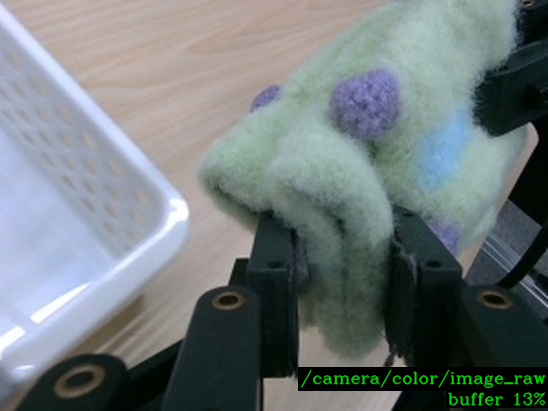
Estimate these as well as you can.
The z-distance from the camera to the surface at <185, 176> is 241 mm.
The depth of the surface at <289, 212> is 80 mm.
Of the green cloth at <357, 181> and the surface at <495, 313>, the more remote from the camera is the green cloth at <357, 181>.
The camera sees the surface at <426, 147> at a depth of 86 mm.
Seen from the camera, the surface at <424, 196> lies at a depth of 89 mm.
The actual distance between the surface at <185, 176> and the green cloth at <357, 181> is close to 179 mm.
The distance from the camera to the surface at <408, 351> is 70 mm.
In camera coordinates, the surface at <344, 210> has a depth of 77 mm.
